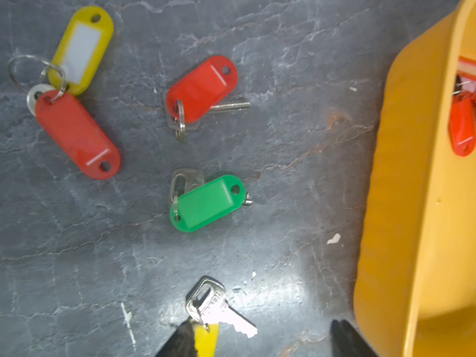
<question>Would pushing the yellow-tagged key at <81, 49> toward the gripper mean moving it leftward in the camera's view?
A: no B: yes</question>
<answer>A</answer>
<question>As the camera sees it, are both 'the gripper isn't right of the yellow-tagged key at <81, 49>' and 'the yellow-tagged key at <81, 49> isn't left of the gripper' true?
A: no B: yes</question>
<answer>A</answer>
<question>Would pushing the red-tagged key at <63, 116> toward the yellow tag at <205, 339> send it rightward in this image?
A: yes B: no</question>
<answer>A</answer>
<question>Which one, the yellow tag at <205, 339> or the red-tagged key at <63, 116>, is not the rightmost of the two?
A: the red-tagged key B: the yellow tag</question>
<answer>A</answer>
